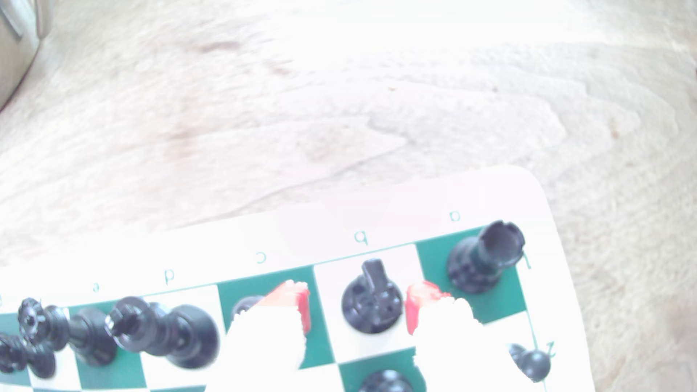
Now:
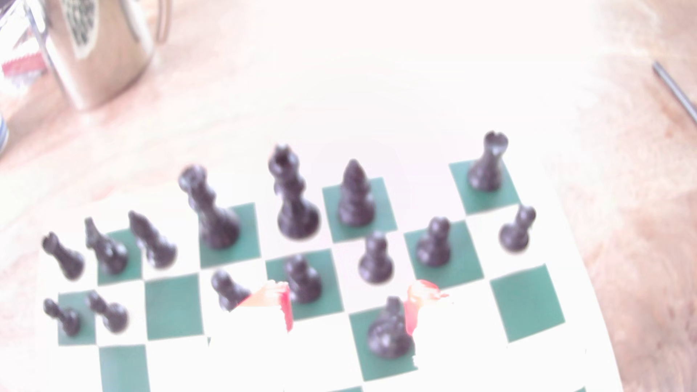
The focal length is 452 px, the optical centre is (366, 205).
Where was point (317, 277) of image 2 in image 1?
out of view
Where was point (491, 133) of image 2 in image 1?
[500, 224]
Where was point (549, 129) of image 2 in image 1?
[577, 171]
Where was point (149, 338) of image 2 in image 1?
out of view
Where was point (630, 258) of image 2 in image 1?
[652, 370]
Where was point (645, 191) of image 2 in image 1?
[685, 266]
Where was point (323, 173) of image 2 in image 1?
[226, 256]
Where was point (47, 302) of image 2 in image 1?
out of view
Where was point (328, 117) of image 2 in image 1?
[237, 152]
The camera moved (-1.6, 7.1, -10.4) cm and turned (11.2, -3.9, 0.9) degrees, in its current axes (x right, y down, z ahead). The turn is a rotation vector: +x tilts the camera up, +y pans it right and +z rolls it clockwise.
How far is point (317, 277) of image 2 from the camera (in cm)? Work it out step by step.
In image 1: out of view, so can't triangulate
Depth ≈ 22.5 cm
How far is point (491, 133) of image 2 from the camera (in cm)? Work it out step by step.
In image 1: (500, 224)
Lens distortion: small
Without the rotation = (500, 224) rotated by (-11.2, 3.9, -0.9) degrees = (540, 313)
Parallax in y = 313 − 133 = 180 px
Pixels from centre = 313 − 205 = 108 px
Depth = (focal length × move down − pixels from centre × move ahead) ÷ parallax = (452 × 7.1 − 108 × (-10.4)) ÷ 180 = (3209.2 − (-1123.2)) ÷ 180 = 4332.4 ÷ 180 = 24.1 cm
